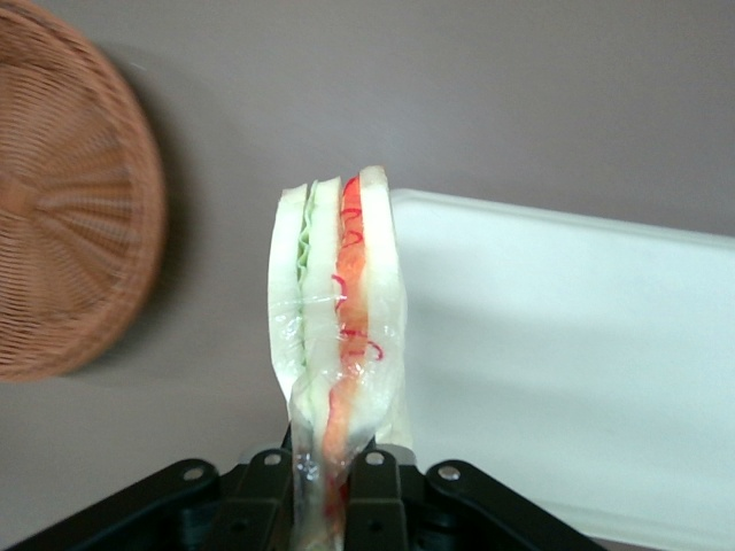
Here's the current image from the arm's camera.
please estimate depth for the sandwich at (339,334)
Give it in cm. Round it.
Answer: 14 cm
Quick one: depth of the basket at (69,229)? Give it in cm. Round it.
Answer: 37 cm
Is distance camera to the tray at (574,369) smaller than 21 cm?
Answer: no
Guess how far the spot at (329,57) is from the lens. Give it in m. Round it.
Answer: 0.36 m
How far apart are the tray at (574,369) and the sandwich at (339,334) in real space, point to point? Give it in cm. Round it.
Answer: 30 cm
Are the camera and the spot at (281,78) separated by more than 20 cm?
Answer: yes
